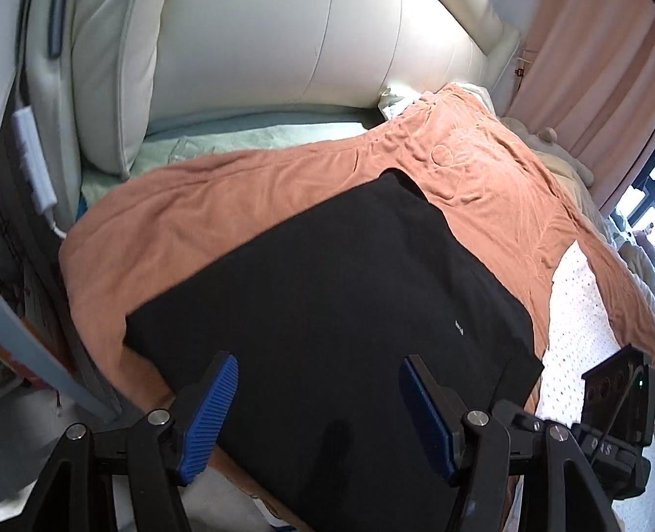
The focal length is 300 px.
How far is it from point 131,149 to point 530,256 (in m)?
0.715

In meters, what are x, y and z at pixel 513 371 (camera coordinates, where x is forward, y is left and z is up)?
(0.228, -0.175, -0.096)

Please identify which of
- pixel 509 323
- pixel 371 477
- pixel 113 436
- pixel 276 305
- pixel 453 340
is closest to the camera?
pixel 113 436

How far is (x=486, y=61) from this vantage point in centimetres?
101.3

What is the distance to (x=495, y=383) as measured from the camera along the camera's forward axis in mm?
213

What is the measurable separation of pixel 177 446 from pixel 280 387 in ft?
0.285

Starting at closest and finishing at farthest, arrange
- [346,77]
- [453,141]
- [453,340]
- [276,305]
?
[276,305] < [453,340] < [346,77] < [453,141]

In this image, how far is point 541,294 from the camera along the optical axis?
1.572 feet

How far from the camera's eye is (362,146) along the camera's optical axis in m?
0.510

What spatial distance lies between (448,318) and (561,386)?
0.349m

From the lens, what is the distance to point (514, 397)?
0.692ft

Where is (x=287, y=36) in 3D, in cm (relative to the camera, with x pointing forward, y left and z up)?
(31.5, 5.0, 31.1)

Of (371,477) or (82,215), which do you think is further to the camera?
(82,215)

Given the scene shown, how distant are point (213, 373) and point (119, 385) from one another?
0.124 m

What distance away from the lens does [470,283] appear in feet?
0.909

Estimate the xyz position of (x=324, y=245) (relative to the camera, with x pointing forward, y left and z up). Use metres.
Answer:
(0.225, 0.003, 0.015)

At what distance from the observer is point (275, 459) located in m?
0.121

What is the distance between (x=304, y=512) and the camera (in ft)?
0.362

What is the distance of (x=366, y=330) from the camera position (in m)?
0.189

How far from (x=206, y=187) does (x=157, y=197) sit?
0.051 m

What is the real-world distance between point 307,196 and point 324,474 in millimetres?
291

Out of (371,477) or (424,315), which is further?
(424,315)

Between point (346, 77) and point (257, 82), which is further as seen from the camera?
point (346, 77)
